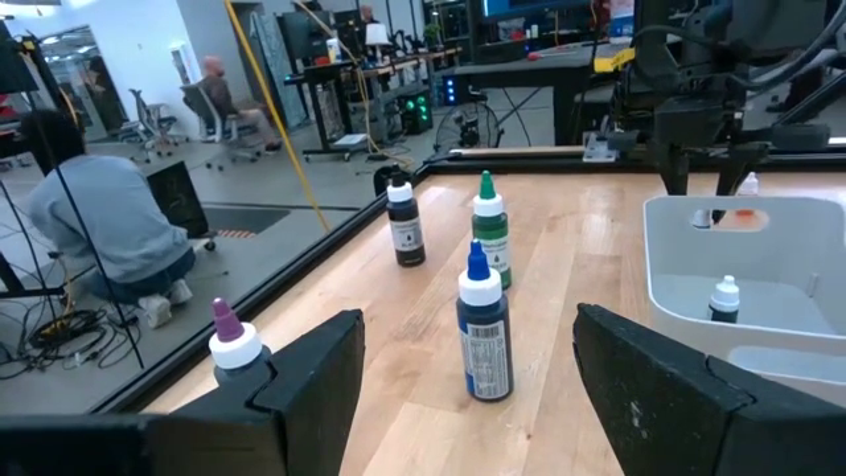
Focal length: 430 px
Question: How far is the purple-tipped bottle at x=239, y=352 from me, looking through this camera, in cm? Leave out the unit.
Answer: 25.1

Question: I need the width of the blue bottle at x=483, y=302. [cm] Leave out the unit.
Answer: 3.2

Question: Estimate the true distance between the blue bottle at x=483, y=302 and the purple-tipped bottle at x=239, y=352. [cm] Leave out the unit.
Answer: 15.0

